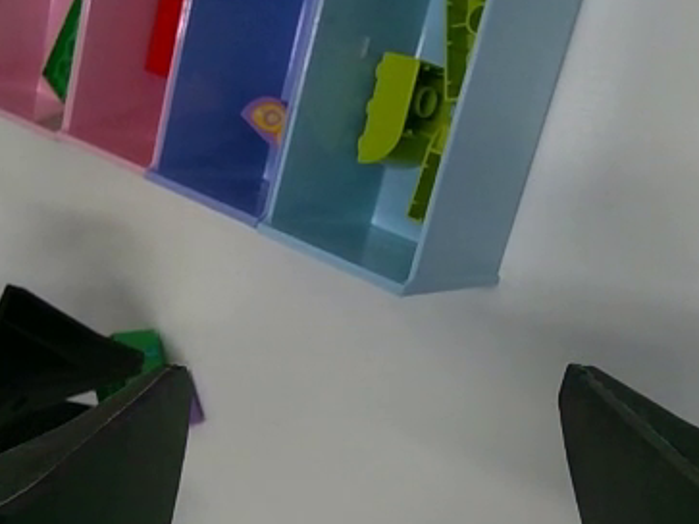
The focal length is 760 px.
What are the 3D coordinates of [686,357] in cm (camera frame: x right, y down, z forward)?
(12.6, 3.6, 27.6)

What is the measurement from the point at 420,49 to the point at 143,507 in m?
0.27

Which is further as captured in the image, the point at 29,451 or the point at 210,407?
the point at 210,407

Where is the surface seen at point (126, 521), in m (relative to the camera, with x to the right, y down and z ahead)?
(-0.033, 0.038, 0.113)

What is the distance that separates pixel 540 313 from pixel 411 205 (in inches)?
2.75

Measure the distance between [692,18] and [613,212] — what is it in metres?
0.08

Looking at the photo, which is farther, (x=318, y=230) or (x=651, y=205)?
(x=318, y=230)

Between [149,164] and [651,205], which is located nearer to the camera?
[651,205]

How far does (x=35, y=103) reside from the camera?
483mm

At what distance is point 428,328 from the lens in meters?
0.34

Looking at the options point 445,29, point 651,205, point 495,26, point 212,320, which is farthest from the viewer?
point 212,320

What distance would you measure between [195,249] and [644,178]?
25.3 cm

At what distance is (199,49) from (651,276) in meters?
0.22

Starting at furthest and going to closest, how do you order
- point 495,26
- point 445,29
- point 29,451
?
point 445,29
point 495,26
point 29,451

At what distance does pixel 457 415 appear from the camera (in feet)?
1.10

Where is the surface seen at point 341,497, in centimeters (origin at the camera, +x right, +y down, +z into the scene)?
(-0.4, 11.7, 37.6)

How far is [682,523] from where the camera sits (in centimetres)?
8.9

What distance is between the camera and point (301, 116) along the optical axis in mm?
301

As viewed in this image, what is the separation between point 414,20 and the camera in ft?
1.10

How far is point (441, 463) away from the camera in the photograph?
0.34 metres

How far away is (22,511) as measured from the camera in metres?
0.08

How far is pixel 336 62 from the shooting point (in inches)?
12.02

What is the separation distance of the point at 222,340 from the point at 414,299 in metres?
0.13
